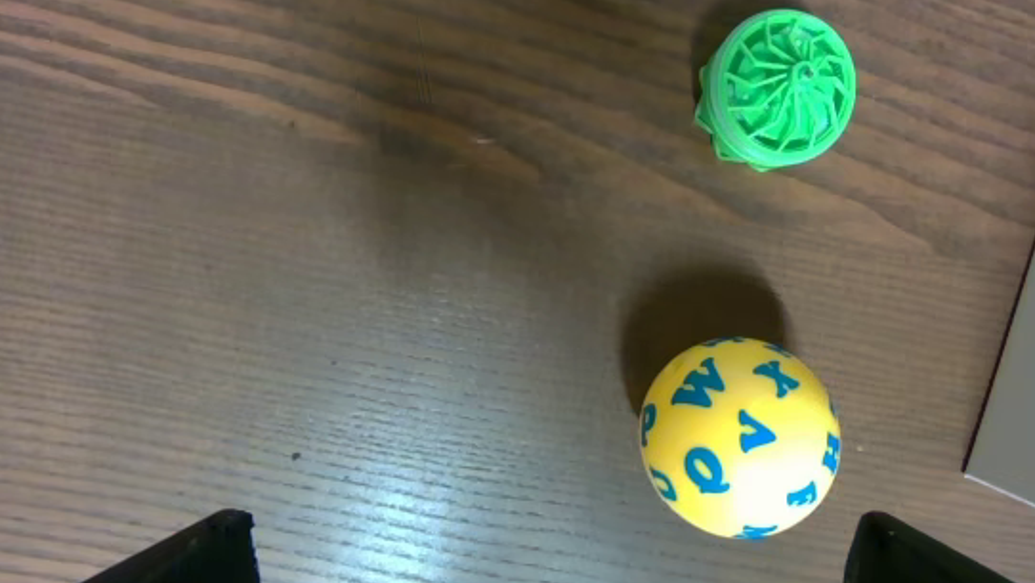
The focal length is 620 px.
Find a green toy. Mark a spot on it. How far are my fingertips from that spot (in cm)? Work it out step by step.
Where the fingertips would meet: pixel (537, 546), depth ≈ 9.5 cm
Green toy: pixel (778, 77), depth ≈ 20.5 cm
Forward = object depth - fingertip depth = 20.5 - 9.5 = 11.0 cm
Right of the fingertips ≈ 7.9 cm
Down from the fingertips ≈ -11.7 cm
Distance = √(forward² + right² + down²) = √(11.0² + 7.9² + (-11.7)²) = 17.9 cm
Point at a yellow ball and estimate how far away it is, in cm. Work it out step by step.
Pixel: (739, 427)
Opposite edges: (702, 345), (777, 531)
Size in pixels = √((777 - 702)² + (531 - 345)²) = 201 px
True size ≈ 6.1 cm
Depth = focal length × true size / size in pixels = 620 × 6.1 / 201 = 18.8 cm
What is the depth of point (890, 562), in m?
0.09
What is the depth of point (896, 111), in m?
0.24
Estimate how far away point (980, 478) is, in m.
0.25
